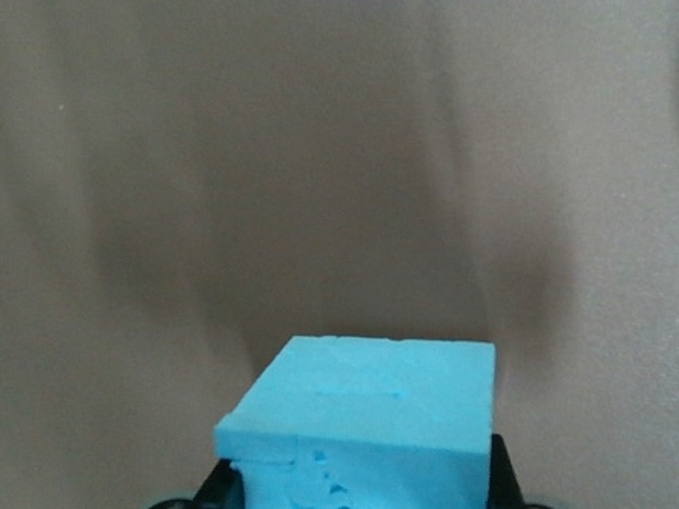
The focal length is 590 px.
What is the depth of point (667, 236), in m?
0.160
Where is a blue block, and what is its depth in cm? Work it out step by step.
Pixel: (357, 441)
Opposite edges: (245, 477), (488, 477)
Apparent size = 488 - 245 = 243 px
Real size ~ 5.3 cm
Distance = focal length * real size / apparent size = 590 * 5.3 / 243 = 12.9 cm
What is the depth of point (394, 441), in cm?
12.5
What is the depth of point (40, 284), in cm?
20.8
